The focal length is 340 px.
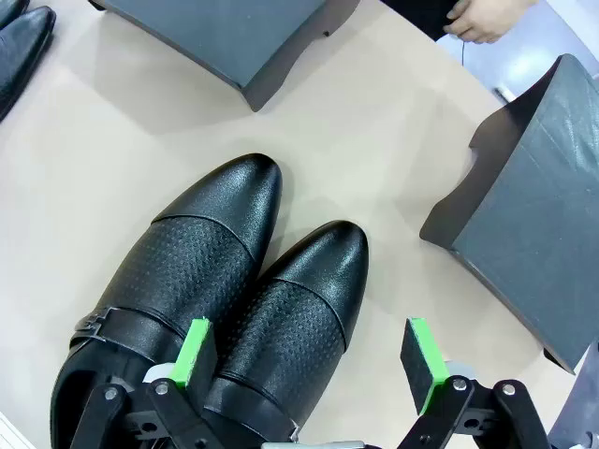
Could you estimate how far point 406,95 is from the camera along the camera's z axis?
304 mm

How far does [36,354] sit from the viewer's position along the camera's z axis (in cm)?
21.5

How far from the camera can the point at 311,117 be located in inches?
11.16

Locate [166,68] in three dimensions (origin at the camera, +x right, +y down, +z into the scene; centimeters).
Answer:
(-12.3, -14.9, 26.9)

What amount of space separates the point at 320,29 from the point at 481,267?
23.4cm

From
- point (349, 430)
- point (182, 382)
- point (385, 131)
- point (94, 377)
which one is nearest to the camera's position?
point (182, 382)

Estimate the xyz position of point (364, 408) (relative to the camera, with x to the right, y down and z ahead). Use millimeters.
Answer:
(54, 150, 256)

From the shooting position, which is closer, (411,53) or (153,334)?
(153,334)

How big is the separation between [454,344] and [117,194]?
32.1 centimetres

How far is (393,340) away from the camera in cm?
26.8

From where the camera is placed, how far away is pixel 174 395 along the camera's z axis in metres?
0.088

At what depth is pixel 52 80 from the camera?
24.9 cm

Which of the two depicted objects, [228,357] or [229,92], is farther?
[229,92]

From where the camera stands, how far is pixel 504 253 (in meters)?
0.227

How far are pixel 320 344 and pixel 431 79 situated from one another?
284 millimetres

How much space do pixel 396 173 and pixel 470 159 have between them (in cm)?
9.1

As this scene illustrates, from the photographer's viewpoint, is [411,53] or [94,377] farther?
[411,53]

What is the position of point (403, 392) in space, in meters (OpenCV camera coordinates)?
(0.090, 0.141, 0.264)

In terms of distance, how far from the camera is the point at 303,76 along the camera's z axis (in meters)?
0.288

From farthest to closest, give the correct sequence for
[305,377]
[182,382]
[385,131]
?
[385,131], [305,377], [182,382]

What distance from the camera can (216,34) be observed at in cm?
21.1

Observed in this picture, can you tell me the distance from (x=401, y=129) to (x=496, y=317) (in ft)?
0.674

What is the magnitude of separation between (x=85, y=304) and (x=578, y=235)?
41.9 cm
